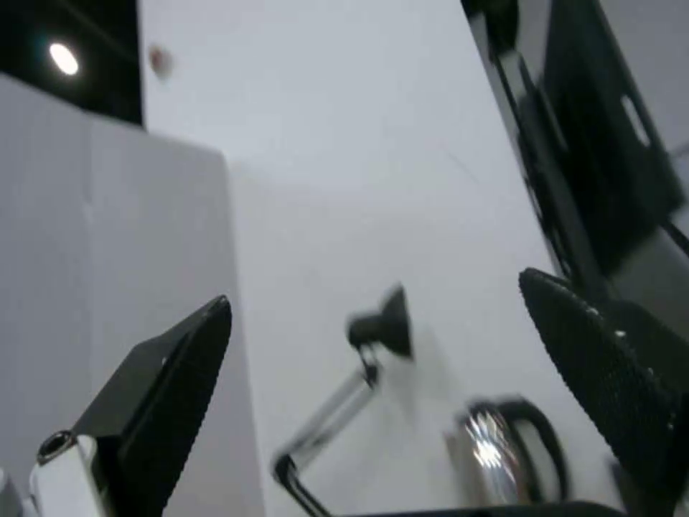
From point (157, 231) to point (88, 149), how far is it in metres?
0.218

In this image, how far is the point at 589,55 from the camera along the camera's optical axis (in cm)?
76.8

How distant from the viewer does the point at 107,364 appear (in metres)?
0.774

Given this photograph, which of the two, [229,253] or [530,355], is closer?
[530,355]

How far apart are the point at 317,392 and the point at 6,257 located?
72.1 centimetres

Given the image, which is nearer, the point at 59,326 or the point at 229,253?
the point at 59,326

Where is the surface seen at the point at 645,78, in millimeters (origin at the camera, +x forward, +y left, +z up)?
(2384, -2100, 953)

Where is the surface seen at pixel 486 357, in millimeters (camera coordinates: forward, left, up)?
(786, -324, -163)

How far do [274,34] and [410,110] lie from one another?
0.579 metres

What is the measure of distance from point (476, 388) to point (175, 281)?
0.796 m

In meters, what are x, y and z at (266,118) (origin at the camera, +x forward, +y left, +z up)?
(1.176, 0.262, 0.365)

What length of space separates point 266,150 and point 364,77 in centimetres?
36.7

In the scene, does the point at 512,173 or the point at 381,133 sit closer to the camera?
the point at 512,173

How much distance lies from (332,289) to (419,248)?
0.255m

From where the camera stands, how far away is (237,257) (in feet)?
3.705

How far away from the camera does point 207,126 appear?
129.3 centimetres

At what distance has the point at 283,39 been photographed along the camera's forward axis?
1198mm

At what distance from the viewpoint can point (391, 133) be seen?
38.43 inches

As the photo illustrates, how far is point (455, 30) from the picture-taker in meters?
0.940

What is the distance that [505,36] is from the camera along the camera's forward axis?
4.239 ft

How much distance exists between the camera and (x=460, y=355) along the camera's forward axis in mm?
809

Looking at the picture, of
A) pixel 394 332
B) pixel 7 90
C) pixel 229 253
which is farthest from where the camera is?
pixel 229 253

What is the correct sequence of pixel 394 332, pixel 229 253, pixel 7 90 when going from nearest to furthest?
1. pixel 394 332
2. pixel 7 90
3. pixel 229 253
